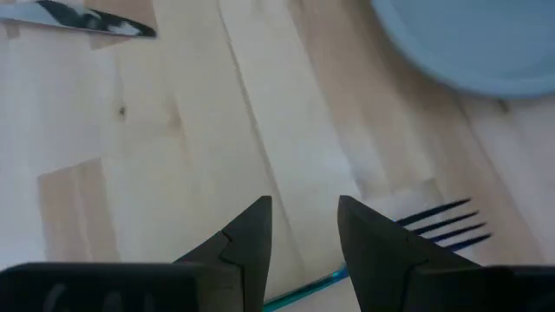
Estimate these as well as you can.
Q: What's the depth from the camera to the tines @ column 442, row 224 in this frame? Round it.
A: About 0.15 m.
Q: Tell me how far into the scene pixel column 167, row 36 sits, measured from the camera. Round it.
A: About 0.18 m.
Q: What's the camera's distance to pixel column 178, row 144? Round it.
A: About 0.17 m.
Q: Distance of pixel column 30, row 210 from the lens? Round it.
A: About 0.16 m.
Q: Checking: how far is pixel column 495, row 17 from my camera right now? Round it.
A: About 0.18 m.
